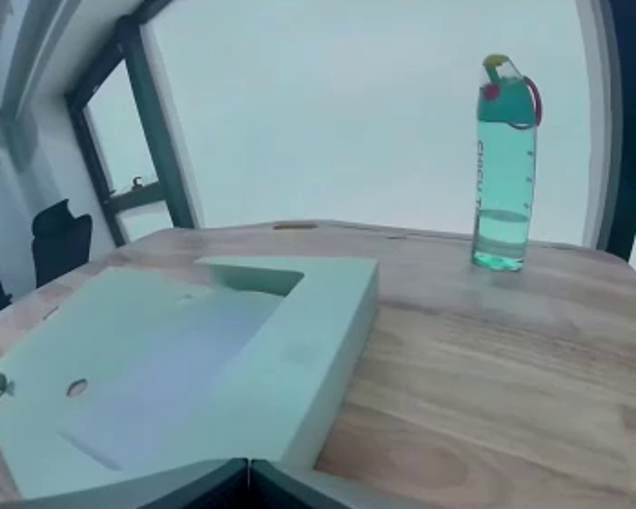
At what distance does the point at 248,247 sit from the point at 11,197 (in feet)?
8.597

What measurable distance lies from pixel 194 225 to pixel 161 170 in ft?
1.051

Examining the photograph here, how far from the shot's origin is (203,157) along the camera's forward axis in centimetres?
119.9

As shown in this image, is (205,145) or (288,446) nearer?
(288,446)

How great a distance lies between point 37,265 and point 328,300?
1843mm

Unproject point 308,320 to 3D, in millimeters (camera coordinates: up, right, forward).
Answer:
(-46, -6, 193)

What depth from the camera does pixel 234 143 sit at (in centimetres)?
109.5

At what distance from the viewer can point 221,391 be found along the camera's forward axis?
5.16 inches

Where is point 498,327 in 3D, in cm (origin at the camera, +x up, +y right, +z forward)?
(-6.4, 18.5, 25.9)

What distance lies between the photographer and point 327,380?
0.148 m

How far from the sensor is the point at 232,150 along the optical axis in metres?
1.110

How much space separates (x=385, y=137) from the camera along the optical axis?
84.5cm

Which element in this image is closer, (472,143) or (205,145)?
(472,143)

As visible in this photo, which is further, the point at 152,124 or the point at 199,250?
the point at 152,124

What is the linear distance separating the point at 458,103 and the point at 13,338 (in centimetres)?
119.7

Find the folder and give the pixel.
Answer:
(157, 338)

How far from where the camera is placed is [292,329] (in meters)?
0.184

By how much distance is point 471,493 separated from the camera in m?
0.116
